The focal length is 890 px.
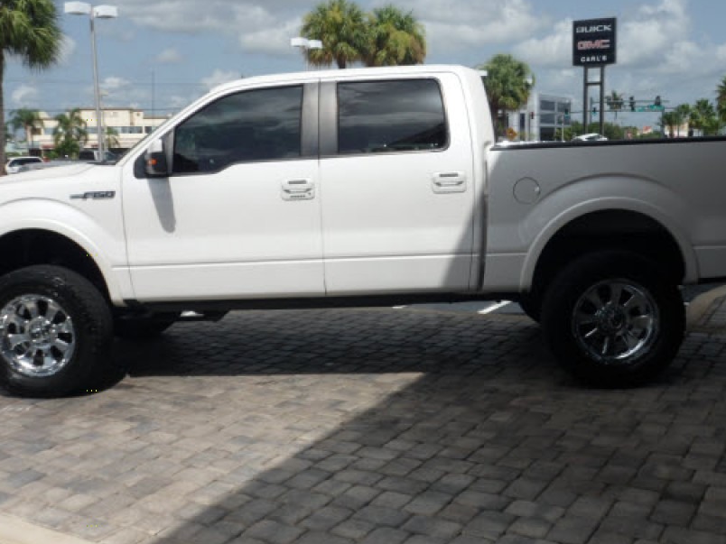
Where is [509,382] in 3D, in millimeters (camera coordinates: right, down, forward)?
(1032, 781, 6249)

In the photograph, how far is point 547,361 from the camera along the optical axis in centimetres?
687

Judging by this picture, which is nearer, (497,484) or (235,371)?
(497,484)

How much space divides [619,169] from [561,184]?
1.27 feet

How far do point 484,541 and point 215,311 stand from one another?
10.6 feet

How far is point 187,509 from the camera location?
166 inches

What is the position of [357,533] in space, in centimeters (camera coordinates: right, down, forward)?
(-3, 115, 390)

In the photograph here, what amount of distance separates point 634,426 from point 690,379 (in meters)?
1.18

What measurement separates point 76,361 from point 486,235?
9.59ft

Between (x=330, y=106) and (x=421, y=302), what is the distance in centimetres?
148

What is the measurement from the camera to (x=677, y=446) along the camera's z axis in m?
4.84

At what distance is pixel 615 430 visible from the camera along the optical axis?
514 cm

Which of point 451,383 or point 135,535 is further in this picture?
point 451,383

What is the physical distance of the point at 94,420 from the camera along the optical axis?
5.70 m

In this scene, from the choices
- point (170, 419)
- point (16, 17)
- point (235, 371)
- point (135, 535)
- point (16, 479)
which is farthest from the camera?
point (16, 17)

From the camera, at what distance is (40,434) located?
5463 mm

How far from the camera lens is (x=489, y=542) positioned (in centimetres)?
375

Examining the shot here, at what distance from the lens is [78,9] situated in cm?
2893

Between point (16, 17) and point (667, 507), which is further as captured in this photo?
point (16, 17)

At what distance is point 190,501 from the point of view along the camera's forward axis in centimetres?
432

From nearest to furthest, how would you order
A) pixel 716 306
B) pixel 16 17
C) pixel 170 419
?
pixel 170 419 → pixel 716 306 → pixel 16 17

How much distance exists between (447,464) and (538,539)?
979 mm

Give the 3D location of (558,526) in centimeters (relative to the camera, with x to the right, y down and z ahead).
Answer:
(86, 112, 389)
